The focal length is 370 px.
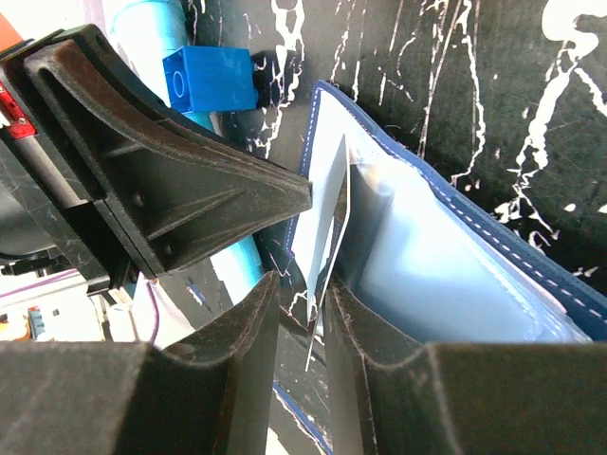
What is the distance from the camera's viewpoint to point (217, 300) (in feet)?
1.138

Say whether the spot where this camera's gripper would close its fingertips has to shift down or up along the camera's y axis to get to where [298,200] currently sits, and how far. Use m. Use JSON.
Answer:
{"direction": "up", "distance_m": 0.035}

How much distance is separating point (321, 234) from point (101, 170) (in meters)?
0.094

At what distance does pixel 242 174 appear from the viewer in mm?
164

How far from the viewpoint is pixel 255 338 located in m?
0.081

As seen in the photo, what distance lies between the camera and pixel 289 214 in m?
0.185

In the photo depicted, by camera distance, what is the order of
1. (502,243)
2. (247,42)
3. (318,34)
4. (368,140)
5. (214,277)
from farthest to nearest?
(214,277)
(247,42)
(318,34)
(368,140)
(502,243)

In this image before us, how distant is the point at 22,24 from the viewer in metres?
0.552

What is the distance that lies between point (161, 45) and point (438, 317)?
0.746ft

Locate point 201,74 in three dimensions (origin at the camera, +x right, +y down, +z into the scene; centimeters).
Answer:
(-5.2, -8.0, 18.9)

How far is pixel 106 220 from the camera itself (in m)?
0.149

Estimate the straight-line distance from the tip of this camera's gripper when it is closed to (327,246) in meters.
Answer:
0.020

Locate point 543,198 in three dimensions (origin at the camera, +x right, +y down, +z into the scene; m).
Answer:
(0.074, -0.010, 0.113)

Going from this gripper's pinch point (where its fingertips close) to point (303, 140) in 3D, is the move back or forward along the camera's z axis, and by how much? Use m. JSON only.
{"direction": "forward", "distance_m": 0.045}

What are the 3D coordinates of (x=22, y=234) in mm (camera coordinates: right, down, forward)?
(-113, 1, 147)

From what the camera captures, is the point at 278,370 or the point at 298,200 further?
the point at 278,370

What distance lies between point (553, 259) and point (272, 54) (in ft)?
0.530

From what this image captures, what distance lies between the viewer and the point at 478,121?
0.402ft

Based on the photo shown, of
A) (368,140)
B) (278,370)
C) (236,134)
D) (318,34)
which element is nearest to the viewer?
(368,140)

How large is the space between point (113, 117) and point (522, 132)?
13.5cm

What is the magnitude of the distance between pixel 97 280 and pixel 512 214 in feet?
0.526

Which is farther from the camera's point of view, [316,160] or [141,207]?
[316,160]

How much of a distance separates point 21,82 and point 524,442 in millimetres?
147

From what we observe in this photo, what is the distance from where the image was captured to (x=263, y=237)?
25.1cm

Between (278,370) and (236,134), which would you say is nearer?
(236,134)

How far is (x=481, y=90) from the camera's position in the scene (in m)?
0.119

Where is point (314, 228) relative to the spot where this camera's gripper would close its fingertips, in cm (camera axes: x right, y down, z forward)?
(0.7, -2.1, 4.0)
